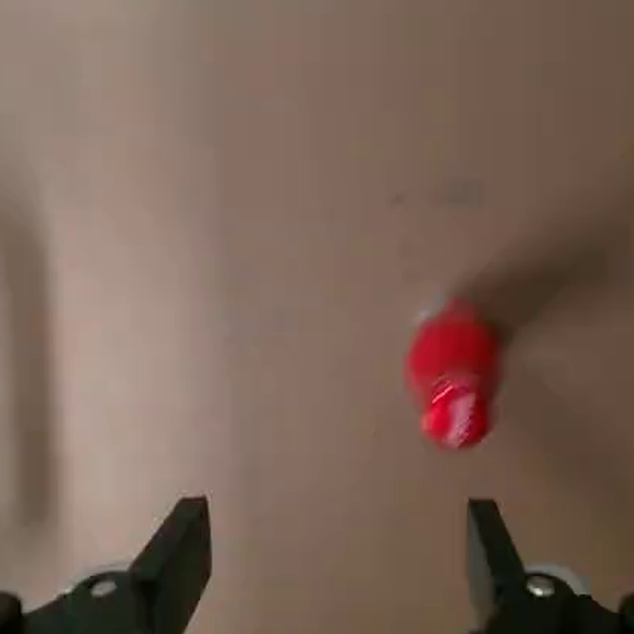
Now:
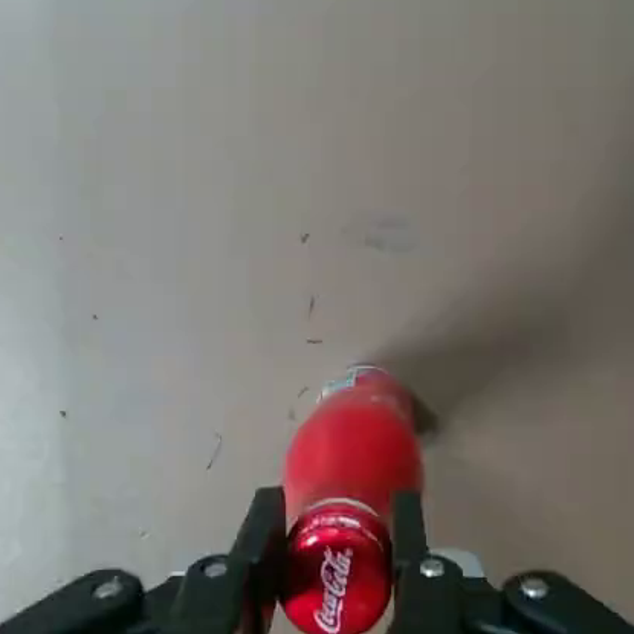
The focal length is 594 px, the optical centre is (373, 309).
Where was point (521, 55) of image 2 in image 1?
[587, 27]
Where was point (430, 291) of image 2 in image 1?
[516, 221]
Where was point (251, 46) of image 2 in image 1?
[370, 38]
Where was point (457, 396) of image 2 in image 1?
[539, 301]
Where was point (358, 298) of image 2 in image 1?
[461, 230]
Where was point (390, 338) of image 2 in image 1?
[486, 259]
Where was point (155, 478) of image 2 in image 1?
[316, 369]
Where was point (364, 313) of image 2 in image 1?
[466, 242]
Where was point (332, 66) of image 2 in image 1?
[434, 49]
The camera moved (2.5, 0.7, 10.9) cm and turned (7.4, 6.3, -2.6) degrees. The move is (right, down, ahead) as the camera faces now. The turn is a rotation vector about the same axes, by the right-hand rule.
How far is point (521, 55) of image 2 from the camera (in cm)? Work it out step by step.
In image 1: (587, 27)
Lens distortion: small
With the camera's turn undone = (587, 27) rotated by (-7.4, -6.3, 2.6) degrees = (517, 131)
Shift in y = 131 - 55 = 76 px
Pixels from centre = 131 - 309 = -178 px
Depth = (focal length * move down - pixels from centre * move ahead) / shift = (594 * 0.7 - (-178) * 10.9) / 76 = (415.8 - (-1940.2)) / 76 = 2356 / 76 = 31.0 cm
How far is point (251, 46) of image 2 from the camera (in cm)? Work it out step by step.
In image 1: (370, 38)
Lens distortion: small
With the camera's turn undone = (370, 38) rotated by (-7.4, -6.3, 2.6) degrees = (316, 124)
Shift in y = 124 - 46 = 78 px
Pixels from centre = 124 - 309 = -185 px
Depth = (focal length * move down - pixels from centre * move ahead) / shift = (594 * 0.7 - (-185) * 10.9) / 78 = (415.8 - (-2016.5)) / 78 = 2432.3 / 78 = 31.2 cm
